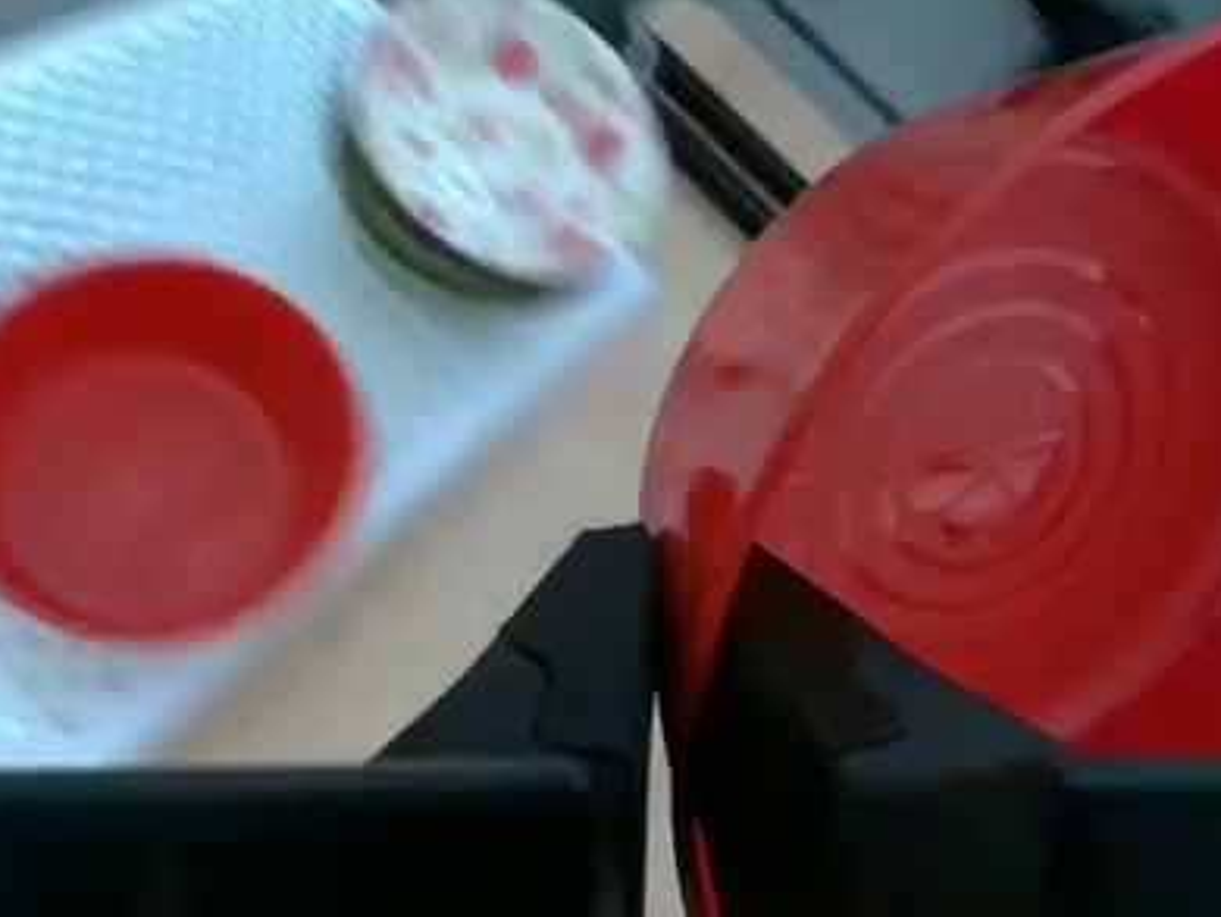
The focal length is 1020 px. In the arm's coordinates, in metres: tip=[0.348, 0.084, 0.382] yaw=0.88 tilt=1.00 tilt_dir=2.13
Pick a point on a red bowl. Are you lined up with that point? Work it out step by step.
Red bowl: pixel (1166, 386)
Going straight down, the gripper lands at: (640, 539)
Offset right in the picture ~ 0.075 m
Offset up in the picture ~ 0.029 m
Picture right, in the arm's axes = (cos(yaw), sin(yaw)) = (cos(0.88), sin(0.88)) = (0.637, 0.771)
Picture up, in the arm's axes = (-sin(yaw), cos(yaw)) = (-0.771, 0.637)
Move = offset right * picture right + offset up * picture up = 0.075 * (0.637, 0.771) + 0.029 * (-0.771, 0.637) = (0.025, 0.076) m
Goal = tip + move = (0.348, 0.084) + (0.025, 0.076) = (0.373, 0.160) m
Length of the move = sqrt(0.025**2 + 0.076**2) = 0.080 m
Lined up (within 0.02 m)? 0.080 >= 0.02, so no
